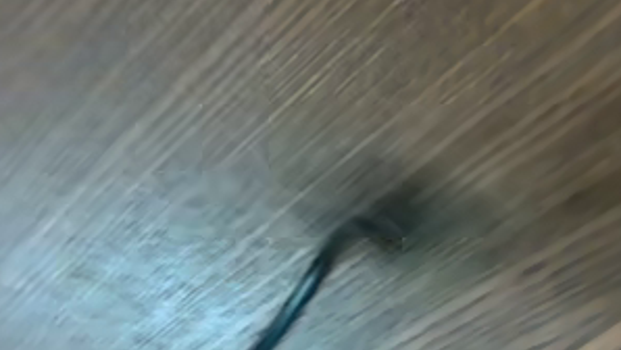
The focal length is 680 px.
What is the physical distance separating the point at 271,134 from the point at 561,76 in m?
0.06

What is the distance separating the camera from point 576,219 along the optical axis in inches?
4.76

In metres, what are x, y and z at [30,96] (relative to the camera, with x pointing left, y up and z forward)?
(0.063, 0.017, 0.163)

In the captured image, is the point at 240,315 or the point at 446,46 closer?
the point at 446,46

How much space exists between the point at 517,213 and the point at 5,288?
5.03 inches

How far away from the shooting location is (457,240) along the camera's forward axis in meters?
0.13

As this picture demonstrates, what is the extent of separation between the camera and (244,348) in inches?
6.04

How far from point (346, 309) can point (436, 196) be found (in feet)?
0.10

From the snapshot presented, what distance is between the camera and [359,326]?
0.463 ft

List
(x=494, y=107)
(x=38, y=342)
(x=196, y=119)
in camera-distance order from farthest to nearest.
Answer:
(x=38, y=342) → (x=196, y=119) → (x=494, y=107)

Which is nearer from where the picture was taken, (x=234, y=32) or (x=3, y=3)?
(x=234, y=32)

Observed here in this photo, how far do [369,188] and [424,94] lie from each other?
0.02 meters

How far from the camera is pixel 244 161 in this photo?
14.5 cm

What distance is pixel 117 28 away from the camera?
15.1cm

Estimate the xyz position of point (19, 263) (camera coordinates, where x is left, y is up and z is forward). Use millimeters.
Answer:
(70, -22, 174)

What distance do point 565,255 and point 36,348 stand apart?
0.432ft

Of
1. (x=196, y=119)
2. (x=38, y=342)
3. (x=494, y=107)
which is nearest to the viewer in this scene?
(x=494, y=107)

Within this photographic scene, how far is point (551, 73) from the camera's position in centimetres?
11.8

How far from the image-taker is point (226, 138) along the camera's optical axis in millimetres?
146

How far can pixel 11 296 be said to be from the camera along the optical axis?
177mm

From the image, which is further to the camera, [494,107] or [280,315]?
[280,315]

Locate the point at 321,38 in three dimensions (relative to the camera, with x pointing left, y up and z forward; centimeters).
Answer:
(-0.3, 2.6, 13.4)
